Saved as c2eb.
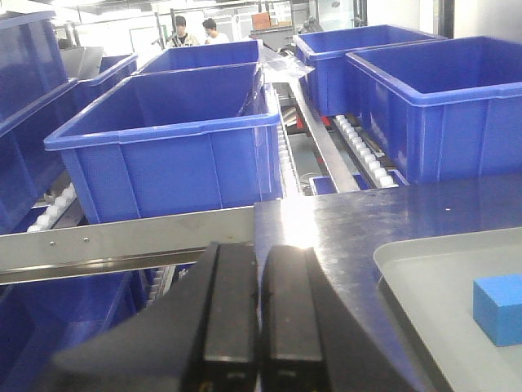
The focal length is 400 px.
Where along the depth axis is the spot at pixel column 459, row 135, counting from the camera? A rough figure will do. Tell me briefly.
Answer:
It's 0.60 m away.
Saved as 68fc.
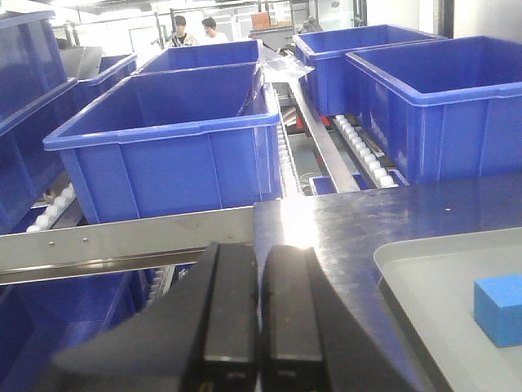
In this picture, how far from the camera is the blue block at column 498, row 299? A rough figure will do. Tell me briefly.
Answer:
It's about 0.29 m away.
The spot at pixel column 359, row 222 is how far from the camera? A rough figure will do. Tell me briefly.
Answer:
Approximately 0.51 m.
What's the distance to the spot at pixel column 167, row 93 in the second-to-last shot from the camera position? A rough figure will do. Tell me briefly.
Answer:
It's 1.04 m away.
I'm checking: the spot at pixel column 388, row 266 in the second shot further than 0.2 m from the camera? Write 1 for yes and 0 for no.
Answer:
1
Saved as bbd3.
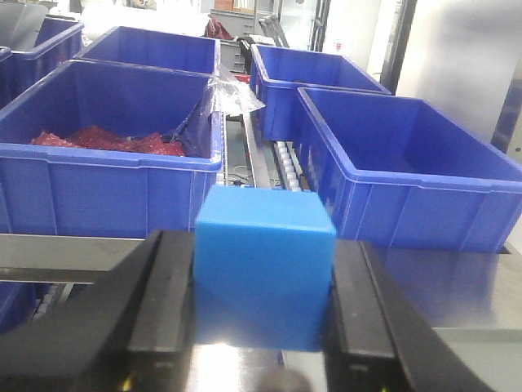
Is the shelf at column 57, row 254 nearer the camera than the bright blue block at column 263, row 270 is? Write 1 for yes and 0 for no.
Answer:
0
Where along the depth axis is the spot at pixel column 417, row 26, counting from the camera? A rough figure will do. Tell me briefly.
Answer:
Roughly 1.36 m from the viewpoint.
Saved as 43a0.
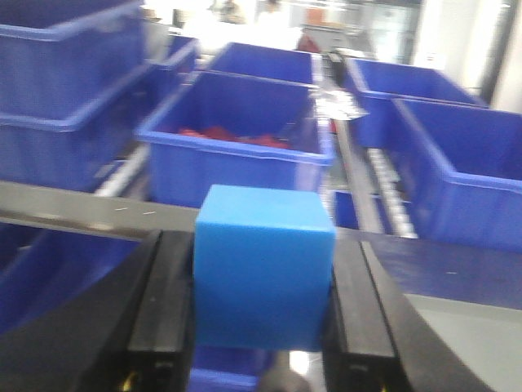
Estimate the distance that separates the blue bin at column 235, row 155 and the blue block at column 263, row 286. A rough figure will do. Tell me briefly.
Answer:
0.62 m
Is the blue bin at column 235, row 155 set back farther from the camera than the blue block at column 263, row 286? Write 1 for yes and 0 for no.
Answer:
1
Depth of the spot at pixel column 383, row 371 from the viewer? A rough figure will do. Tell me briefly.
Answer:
Around 0.07 m.
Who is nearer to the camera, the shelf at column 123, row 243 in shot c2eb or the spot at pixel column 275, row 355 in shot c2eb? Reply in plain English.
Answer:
Closer: the spot at pixel column 275, row 355 in shot c2eb
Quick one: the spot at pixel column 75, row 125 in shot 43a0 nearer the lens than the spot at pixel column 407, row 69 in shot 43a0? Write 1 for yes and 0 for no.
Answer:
1
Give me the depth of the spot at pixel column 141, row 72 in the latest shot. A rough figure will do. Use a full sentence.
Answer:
The spot at pixel column 141, row 72 in the latest shot sits about 1.08 m away.
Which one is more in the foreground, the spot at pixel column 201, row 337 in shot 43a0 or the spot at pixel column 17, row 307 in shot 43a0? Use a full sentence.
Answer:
The spot at pixel column 201, row 337 in shot 43a0 is closer to the camera.
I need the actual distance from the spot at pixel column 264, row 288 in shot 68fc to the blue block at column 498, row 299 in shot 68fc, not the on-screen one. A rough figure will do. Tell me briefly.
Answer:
Estimated: 0.26 m.
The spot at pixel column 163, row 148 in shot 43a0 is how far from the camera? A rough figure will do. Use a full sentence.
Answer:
The camera is 0.74 m from the spot at pixel column 163, row 148 in shot 43a0.
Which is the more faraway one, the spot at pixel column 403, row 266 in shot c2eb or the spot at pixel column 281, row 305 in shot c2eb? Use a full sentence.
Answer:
The spot at pixel column 403, row 266 in shot c2eb lies farther out.
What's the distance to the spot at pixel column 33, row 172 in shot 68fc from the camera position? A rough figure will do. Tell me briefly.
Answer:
About 0.82 m from the camera.
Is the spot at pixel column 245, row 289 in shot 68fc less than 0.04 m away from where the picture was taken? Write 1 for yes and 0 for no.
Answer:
0
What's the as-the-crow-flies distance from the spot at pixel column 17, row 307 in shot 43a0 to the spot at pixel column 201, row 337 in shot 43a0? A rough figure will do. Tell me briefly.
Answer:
The distance is about 1.15 m.
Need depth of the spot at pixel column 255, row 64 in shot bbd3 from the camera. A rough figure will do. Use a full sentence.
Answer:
The camera is 1.31 m from the spot at pixel column 255, row 64 in shot bbd3.
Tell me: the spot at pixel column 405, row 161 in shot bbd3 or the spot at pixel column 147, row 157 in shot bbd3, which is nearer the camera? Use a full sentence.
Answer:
It's the spot at pixel column 147, row 157 in shot bbd3.
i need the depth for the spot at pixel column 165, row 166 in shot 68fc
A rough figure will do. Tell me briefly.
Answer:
0.61 m from the camera.
